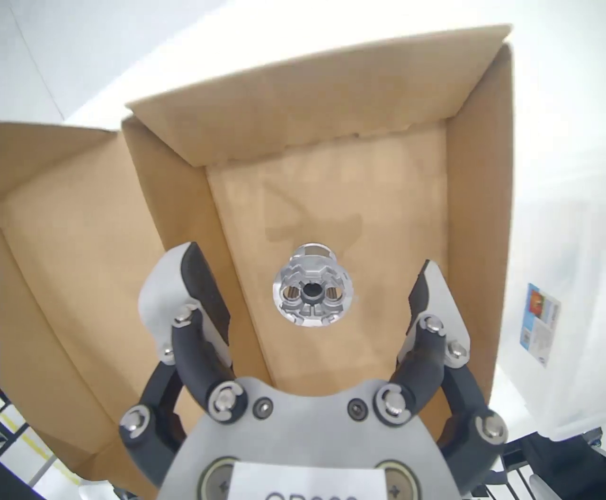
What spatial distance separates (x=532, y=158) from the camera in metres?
0.178

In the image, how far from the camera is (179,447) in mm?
63

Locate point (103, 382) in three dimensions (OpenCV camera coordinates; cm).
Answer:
(-21.7, 14.5, 23.7)

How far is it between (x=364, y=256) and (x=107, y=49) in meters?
0.294

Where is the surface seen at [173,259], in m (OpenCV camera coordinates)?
(-0.058, 0.003, 0.103)

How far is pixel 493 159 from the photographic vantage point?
0.138m

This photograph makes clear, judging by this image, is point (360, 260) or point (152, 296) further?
point (360, 260)

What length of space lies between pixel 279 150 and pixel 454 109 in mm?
131

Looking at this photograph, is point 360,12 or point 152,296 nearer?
point 152,296

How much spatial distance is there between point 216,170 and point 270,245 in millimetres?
80

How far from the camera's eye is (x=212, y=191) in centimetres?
19.5

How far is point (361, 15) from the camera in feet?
0.494

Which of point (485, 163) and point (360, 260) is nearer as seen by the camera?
point (485, 163)

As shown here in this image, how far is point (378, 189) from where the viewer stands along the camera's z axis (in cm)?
19.1

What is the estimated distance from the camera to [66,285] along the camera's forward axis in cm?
18.7

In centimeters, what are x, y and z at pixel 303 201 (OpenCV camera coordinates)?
(0.5, -4.4, 19.6)

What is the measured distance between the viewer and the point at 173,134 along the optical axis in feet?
0.447

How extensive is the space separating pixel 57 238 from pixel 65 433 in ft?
0.760

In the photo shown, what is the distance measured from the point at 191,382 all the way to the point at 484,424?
0.087 m

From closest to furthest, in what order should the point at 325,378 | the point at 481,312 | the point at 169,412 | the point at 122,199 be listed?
the point at 169,412
the point at 122,199
the point at 481,312
the point at 325,378

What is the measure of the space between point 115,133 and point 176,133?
34 millimetres

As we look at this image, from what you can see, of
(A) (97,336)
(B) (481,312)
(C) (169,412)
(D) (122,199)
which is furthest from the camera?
(A) (97,336)

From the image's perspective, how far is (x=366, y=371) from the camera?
0.261m
